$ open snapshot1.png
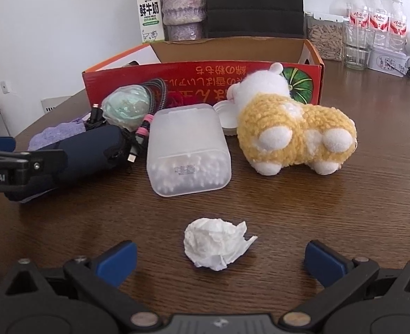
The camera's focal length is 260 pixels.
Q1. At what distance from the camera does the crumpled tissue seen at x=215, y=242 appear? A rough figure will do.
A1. approximately 6 inches

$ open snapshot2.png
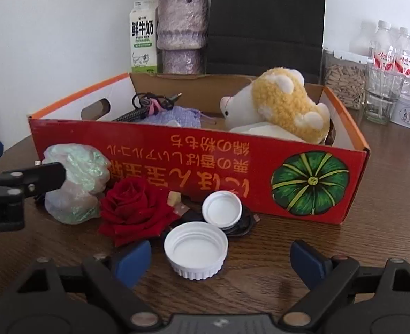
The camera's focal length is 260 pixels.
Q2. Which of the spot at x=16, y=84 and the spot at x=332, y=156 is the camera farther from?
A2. the spot at x=16, y=84

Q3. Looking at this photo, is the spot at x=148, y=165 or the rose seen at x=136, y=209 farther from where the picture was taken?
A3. the spot at x=148, y=165

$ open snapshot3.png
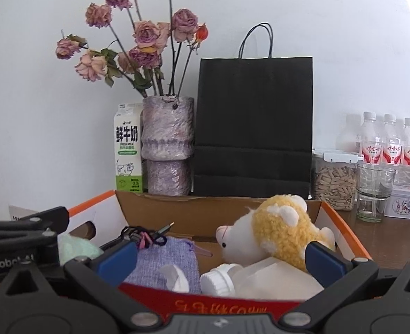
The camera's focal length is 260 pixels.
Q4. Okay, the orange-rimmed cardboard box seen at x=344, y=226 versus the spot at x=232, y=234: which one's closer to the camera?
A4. the orange-rimmed cardboard box seen at x=344, y=226

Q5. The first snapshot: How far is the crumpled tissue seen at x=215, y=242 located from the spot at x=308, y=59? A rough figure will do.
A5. approximately 13 inches

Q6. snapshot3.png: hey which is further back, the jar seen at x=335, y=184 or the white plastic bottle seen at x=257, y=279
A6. the jar

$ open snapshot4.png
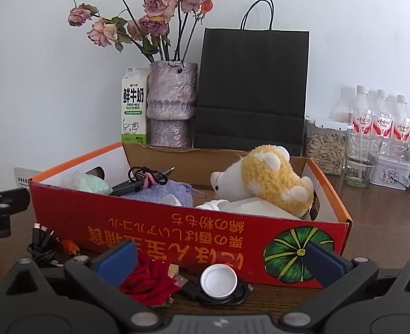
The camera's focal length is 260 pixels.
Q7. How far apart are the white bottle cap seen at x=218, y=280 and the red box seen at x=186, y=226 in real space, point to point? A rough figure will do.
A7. approximately 2 inches

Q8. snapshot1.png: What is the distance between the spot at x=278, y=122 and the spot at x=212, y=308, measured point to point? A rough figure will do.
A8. approximately 5 inches

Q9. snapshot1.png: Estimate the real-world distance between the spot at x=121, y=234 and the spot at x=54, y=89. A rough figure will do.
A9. approximately 48 inches

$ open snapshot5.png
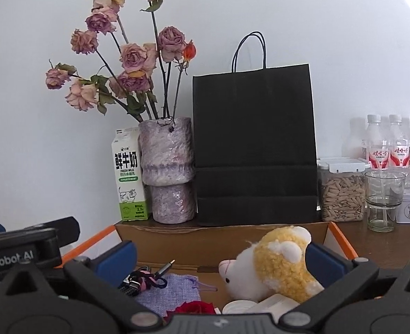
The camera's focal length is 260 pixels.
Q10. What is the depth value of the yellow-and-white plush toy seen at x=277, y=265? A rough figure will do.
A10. approximately 9 inches

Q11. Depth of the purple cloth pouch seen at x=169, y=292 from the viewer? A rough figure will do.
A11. approximately 10 inches

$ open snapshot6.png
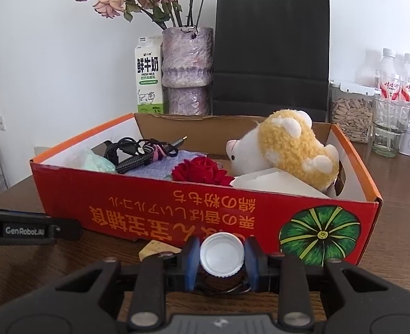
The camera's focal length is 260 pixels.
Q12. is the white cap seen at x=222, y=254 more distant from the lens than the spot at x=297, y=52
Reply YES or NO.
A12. NO

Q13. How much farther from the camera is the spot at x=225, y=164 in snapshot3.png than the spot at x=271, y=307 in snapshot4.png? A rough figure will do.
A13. 15 inches

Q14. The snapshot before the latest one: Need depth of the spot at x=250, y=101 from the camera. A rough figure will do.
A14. approximately 20 inches

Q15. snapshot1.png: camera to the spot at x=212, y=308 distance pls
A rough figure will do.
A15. approximately 5 inches

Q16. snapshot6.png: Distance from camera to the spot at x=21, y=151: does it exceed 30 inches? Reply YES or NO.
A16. YES

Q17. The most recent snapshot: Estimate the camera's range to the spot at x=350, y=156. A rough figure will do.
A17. approximately 9 inches

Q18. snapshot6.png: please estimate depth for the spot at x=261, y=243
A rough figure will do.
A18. approximately 7 inches

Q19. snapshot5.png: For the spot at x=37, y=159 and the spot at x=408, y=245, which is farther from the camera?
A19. the spot at x=37, y=159

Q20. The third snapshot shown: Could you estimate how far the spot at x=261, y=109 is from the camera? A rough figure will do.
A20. approximately 21 inches

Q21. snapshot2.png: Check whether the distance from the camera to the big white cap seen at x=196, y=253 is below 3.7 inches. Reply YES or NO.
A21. NO

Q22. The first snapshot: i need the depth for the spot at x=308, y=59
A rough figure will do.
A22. approximately 14 inches

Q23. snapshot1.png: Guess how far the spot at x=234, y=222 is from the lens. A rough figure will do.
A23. approximately 7 inches

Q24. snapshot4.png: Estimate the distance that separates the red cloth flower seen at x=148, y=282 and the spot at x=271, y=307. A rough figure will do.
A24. approximately 4 inches

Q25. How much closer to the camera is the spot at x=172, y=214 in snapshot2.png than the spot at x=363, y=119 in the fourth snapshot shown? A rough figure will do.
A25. 14 inches

